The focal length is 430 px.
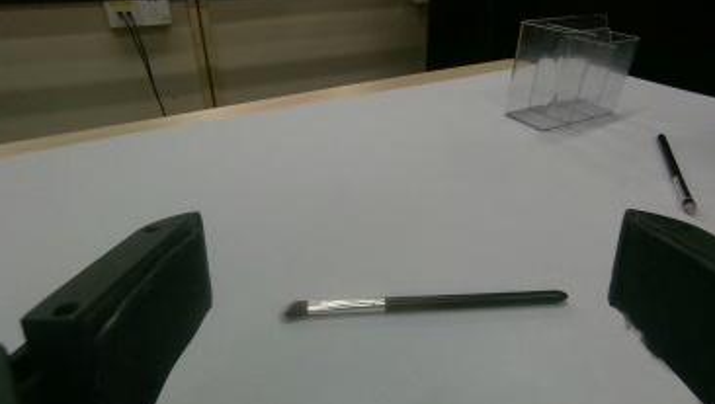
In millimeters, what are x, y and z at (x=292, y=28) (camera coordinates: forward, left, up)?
(1531, 236, 628)

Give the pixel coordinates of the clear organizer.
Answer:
(569, 71)

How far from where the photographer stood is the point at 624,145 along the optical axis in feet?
1.353

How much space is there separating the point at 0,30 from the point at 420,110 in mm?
1220

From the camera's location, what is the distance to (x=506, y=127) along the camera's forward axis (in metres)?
0.447

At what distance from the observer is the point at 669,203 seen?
0.324m

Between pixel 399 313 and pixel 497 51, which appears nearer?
pixel 399 313

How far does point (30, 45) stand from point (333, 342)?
4.503 ft

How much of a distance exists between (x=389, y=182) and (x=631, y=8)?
102.6cm

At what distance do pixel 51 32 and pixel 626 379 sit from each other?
147.0cm

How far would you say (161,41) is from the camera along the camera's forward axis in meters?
1.328

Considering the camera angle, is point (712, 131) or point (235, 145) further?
point (712, 131)

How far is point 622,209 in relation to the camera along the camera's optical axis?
0.316 meters

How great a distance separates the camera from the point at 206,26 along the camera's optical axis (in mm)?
1380

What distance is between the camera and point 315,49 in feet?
5.302

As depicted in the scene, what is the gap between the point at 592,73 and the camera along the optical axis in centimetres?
43.1

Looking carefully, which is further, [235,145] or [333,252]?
[235,145]

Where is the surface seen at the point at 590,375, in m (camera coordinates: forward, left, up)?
(0.195, -0.109, -0.081)
